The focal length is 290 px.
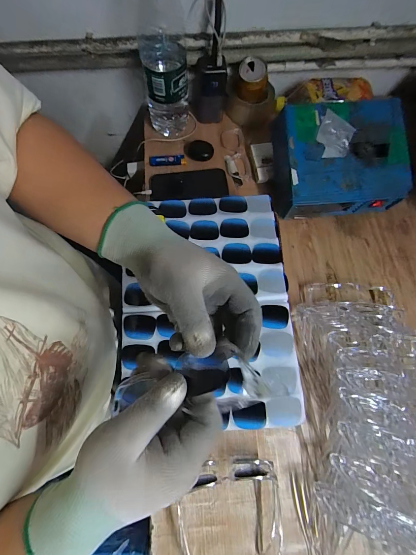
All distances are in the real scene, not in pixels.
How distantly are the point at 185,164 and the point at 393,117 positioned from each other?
42.4 cm

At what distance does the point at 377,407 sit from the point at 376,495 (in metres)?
0.119

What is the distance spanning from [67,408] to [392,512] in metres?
0.457

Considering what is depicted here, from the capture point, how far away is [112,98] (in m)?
0.701

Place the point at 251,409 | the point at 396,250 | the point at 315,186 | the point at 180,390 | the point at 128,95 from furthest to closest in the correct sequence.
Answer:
the point at 128,95, the point at 396,250, the point at 315,186, the point at 251,409, the point at 180,390

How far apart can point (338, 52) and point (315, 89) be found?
8.3 centimetres

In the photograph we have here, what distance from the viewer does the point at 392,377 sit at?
446 millimetres

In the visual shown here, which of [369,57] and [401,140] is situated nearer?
[401,140]

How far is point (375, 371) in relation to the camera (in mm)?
448

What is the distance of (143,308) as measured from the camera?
0.449 meters

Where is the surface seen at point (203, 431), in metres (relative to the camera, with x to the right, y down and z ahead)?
(-0.004, 0.109, 0.204)

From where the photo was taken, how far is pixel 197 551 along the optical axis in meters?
0.445

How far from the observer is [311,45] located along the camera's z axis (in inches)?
24.32

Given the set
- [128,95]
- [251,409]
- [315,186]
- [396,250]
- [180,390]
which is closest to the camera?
[180,390]

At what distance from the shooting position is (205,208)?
506 mm

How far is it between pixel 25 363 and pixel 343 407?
450mm

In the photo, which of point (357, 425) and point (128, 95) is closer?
point (357, 425)

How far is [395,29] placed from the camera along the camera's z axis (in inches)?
24.20

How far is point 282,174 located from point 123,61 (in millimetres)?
411

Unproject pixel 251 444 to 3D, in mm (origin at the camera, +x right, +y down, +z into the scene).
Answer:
(74, 285, 496)

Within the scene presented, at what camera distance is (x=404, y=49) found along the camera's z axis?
65.0 centimetres

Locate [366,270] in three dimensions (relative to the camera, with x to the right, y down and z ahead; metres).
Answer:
(0.326, -0.016, 0.602)

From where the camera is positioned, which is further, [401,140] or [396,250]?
[396,250]
